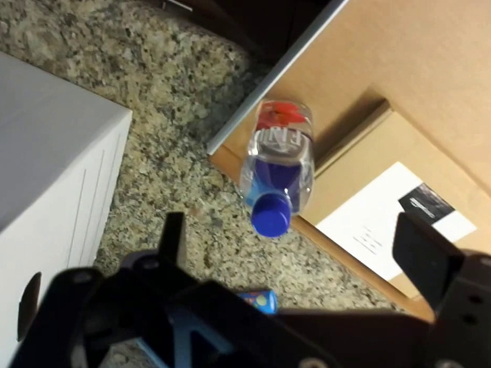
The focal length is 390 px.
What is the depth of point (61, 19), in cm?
42.9
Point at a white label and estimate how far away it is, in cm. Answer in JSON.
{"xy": [359, 226], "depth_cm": 46.0}
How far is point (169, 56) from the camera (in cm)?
42.5
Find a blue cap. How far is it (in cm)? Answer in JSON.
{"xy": [270, 216], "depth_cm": 29.1}
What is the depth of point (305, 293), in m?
0.583
